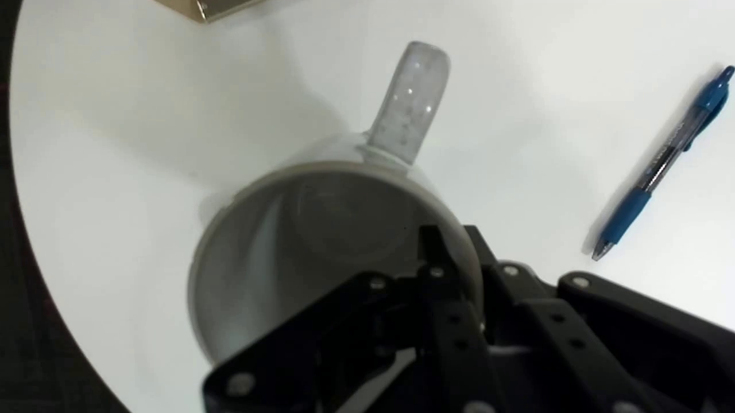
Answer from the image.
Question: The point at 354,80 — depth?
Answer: ~28.1 centimetres

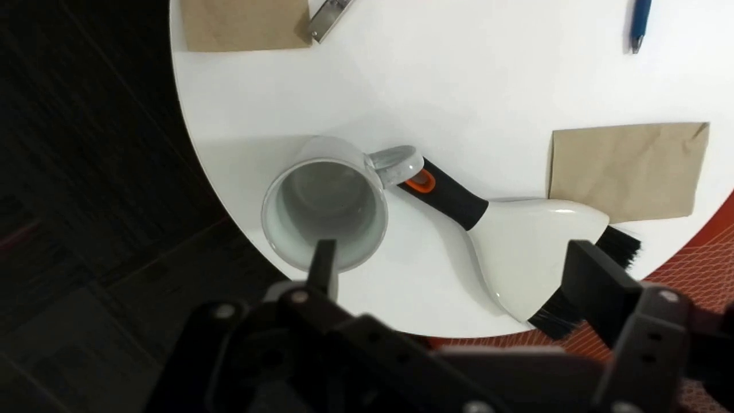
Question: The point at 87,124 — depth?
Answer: ~105.4 centimetres

